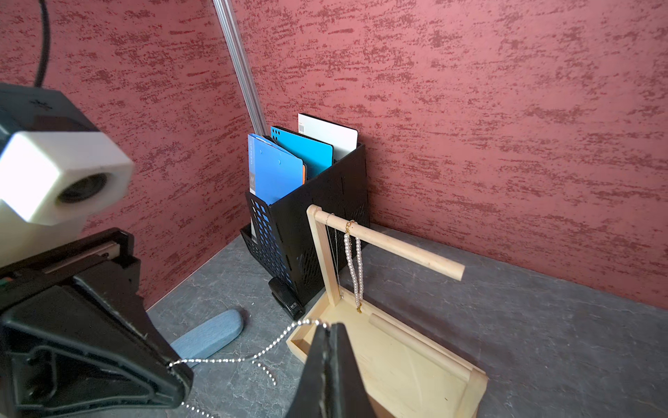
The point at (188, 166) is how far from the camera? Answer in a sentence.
The point at (188, 166) has a depth from the camera of 66.5 centimeters.
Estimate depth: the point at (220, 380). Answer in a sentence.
The camera is separated from the point at (220, 380) by 44.5 centimeters.
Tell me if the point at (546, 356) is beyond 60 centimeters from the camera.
No.
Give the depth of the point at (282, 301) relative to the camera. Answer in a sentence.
The point at (282, 301) has a depth from the camera of 51.6 centimeters.
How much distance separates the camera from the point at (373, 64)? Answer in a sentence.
The point at (373, 64) appears at a camera distance of 49.3 centimeters.
